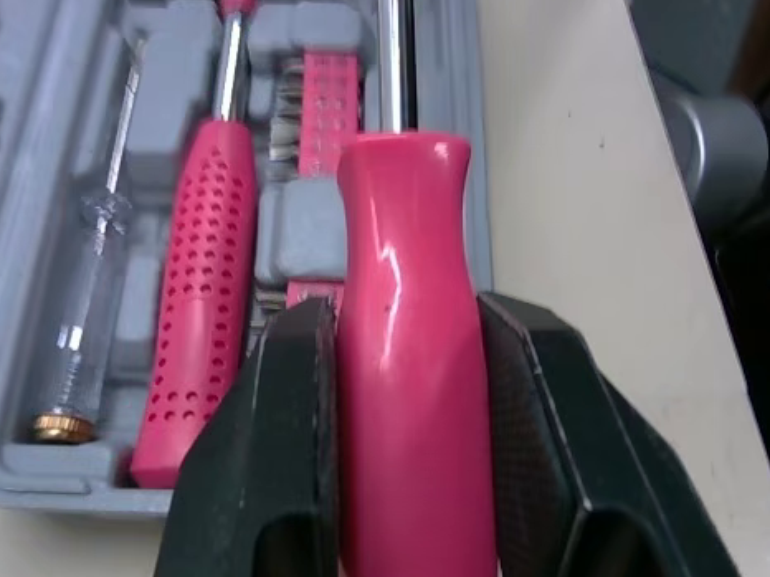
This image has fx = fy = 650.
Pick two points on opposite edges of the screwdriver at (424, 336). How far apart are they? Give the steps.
True size ≈ 1.8 cm
Edge pixels: (337, 341), (479, 334)
Apparent size = sqrt((479 - 337)^2 + (341 - 334)^2) = 142 px
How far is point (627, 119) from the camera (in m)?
0.218
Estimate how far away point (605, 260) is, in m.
0.193
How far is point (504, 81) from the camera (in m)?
0.223
